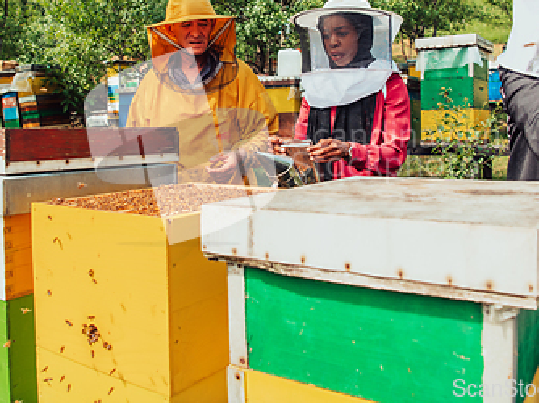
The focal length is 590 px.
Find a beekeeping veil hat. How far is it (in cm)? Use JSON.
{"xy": [362, 65], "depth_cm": 213.4}
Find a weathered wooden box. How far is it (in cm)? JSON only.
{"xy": [42, 150], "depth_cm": 140.3}
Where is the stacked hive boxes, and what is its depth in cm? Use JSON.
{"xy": [0, 239], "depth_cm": 132.9}
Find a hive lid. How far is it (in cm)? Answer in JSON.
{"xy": [405, 236], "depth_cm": 76.6}
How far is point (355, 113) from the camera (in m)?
2.08
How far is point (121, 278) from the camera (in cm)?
110.6
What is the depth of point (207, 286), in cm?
112.0
